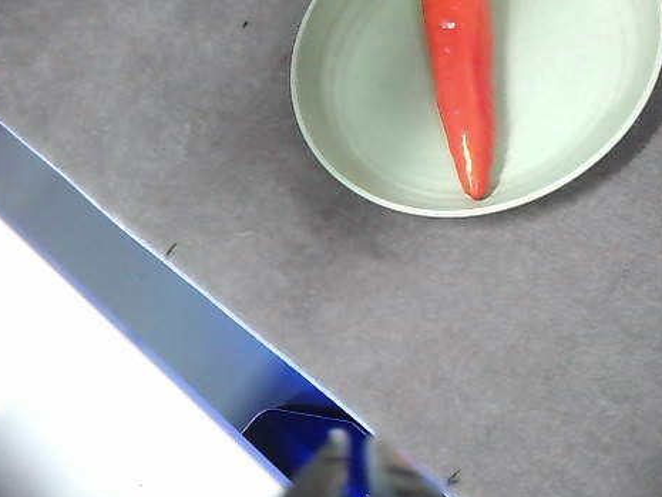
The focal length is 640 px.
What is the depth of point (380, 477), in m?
0.109
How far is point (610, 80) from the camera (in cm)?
33.5
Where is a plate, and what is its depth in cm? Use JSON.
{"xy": [575, 74], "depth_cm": 34.4}
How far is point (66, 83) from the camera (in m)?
0.449
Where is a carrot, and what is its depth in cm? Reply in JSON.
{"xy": [461, 81], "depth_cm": 33.2}
